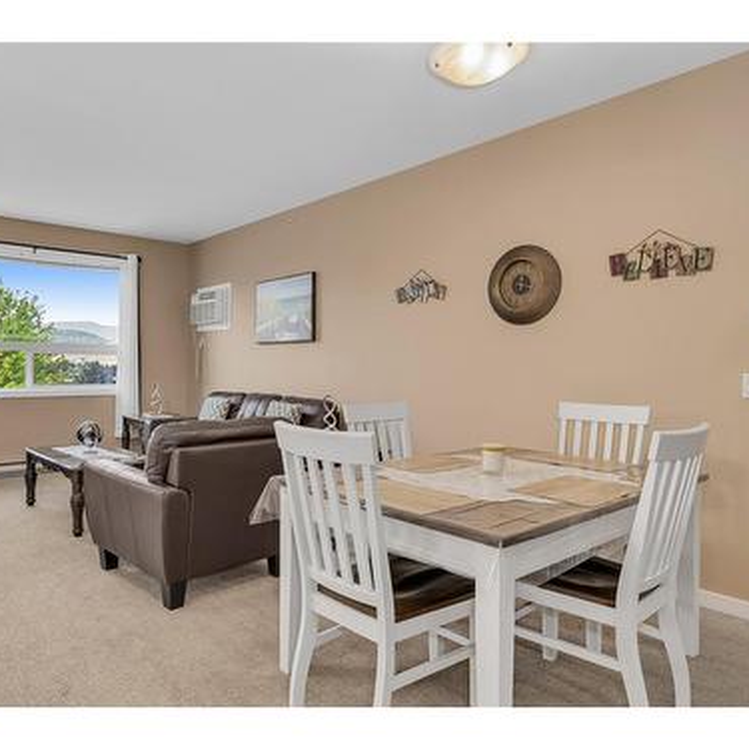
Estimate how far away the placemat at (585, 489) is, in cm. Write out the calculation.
Opposite edges: (522, 486), (627, 497)
Actual size ≈ 33.5 cm
Apparent size = sqrt((627 - 522)^2 + (497 - 486)^2) = 106 px
Focal length ≈ 600 px
Distance from the camera = focal length * actual size / apparent size = 600 * 33.5 / 106 = 189.6 cm
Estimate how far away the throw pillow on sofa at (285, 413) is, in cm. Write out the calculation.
Opposite edges: (267, 407), (301, 415)
Actual size ≈ 27.4 cm
Apparent size = sqrt((301 - 267)^2 + (415 - 407)^2) = 35 px
Distance from the camera = focal length * actual size / apparent size = 600 * 27.4 / 35 = 469.7 cm
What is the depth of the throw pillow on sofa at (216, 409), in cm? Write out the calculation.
Opposite edges: (200, 408), (230, 408)
Actual size ≈ 28.2 cm
Apparent size = 230 - 200 = 30 px
Distance from the camera = focal length * actual size / apparent size = 600 * 28.2 / 30 = 564.0 cm
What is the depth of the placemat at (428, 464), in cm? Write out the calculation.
Opposite edges: (383, 468), (464, 457)
Actual size ≈ 32.1 cm
Apparent size = sqrt((464 - 383)^2 + (468 - 457)^2) = 82 px
Distance from the camera = focal length * actual size / apparent size = 600 * 32.1 / 82 = 234.9 cm
